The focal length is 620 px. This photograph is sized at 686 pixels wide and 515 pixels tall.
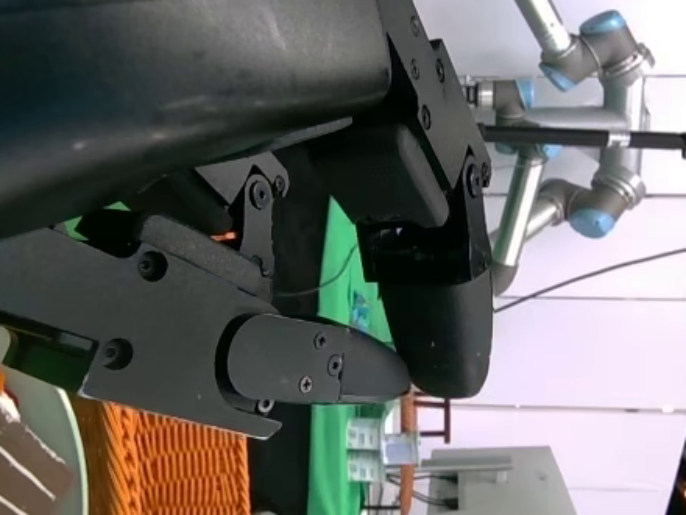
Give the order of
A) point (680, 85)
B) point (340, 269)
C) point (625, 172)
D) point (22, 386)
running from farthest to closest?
point (680, 85) > point (625, 172) > point (340, 269) > point (22, 386)

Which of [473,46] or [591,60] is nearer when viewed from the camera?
[591,60]

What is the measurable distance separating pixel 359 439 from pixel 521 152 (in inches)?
33.07

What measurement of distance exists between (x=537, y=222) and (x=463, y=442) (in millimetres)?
944

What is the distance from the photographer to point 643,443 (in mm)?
2129

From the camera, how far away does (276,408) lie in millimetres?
955

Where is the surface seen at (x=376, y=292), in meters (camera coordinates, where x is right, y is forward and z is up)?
(0.069, 1.217, -0.070)

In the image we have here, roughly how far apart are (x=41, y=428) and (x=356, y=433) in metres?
0.793

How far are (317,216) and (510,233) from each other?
0.755 metres

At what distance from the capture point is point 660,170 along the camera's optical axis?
1958mm

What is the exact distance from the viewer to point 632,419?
6.938ft

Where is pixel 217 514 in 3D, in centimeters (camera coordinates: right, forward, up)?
(-9.8, 48.8, -20.2)

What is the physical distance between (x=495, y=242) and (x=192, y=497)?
122.6 centimetres

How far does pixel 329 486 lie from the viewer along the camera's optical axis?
0.960 metres

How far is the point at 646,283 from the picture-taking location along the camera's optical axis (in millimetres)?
2030

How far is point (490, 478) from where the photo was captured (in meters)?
1.530

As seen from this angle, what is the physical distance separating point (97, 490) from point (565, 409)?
83.11 inches

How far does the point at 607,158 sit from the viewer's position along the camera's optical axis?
1704 millimetres

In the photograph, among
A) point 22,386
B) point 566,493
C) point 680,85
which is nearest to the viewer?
point 22,386

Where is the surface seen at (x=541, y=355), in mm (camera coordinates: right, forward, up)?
(717, 2138, -352)

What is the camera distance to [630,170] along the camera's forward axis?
167.8cm

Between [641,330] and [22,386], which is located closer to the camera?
[22,386]

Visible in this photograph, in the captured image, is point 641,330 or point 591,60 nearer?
point 591,60
